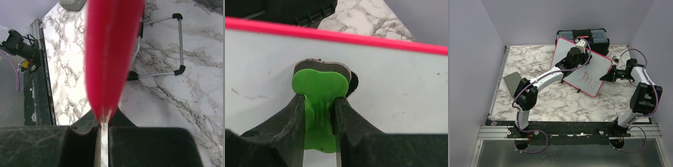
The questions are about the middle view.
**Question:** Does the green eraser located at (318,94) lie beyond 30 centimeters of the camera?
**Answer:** no

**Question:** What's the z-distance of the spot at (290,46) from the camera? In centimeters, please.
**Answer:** The camera is 12.9 centimeters from the spot at (290,46).

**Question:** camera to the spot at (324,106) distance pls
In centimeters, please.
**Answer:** Roughly 13.4 centimeters.

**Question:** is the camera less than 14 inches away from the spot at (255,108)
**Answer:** yes

